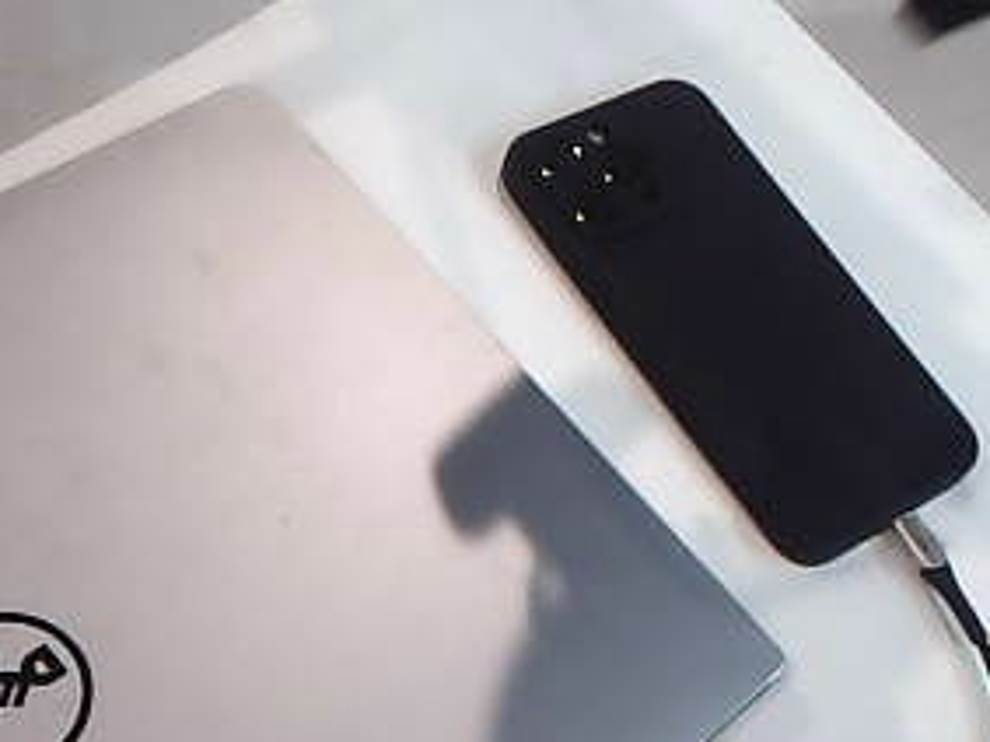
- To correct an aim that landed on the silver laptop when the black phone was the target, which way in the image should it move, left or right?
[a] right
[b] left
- [a]
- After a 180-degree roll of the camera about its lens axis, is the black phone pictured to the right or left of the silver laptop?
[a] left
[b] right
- [a]
